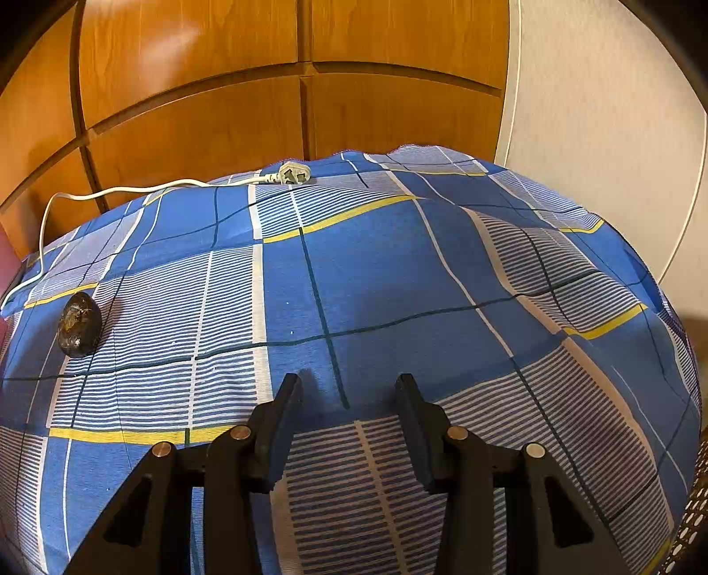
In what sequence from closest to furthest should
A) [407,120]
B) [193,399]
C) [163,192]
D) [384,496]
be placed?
[384,496] → [193,399] → [163,192] → [407,120]

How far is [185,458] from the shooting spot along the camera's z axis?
0.064 metres

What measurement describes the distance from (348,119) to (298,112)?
79 mm

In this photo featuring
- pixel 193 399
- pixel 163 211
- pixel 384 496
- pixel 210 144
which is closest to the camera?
pixel 384 496

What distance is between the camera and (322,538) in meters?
0.073

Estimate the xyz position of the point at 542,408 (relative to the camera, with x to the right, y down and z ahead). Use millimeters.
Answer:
(100, 52, 108)

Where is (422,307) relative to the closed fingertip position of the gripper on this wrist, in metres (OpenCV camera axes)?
(0.043, -0.037, 0.031)

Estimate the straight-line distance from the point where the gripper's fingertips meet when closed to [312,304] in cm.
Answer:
5.6

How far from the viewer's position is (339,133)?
0.370 meters

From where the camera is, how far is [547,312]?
0.496 feet

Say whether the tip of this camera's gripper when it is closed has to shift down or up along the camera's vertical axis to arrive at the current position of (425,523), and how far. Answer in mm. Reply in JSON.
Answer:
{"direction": "down", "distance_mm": 45}

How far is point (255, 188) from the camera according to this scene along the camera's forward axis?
0.783ft

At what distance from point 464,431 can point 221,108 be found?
17.84 inches

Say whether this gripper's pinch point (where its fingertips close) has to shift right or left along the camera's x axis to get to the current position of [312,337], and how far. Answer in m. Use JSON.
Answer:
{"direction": "left", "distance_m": 0.021}

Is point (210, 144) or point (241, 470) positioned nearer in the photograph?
point (241, 470)

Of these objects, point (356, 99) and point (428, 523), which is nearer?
point (428, 523)

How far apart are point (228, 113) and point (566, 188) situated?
0.561 metres

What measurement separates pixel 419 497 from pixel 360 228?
0.183 meters

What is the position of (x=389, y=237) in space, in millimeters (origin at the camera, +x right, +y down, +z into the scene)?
(30, -54, 199)

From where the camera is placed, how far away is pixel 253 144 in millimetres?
344

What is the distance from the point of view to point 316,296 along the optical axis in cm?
16.7

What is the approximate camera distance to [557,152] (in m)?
0.313

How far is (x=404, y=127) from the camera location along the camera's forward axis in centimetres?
38.5

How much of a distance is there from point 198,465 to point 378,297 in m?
0.132

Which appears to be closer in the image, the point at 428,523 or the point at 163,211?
the point at 428,523

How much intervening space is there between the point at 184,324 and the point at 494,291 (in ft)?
0.680

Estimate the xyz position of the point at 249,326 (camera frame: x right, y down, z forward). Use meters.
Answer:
(-0.057, 0.010, 0.149)
